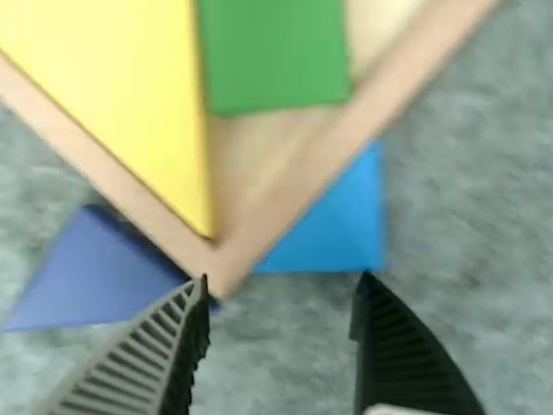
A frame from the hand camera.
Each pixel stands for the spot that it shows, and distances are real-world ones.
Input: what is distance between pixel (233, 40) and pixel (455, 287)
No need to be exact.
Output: 3 in
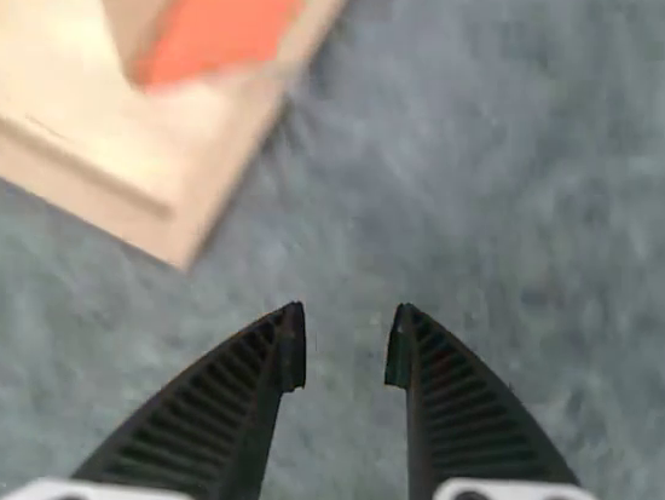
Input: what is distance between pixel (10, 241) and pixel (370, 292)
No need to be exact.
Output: 4 in
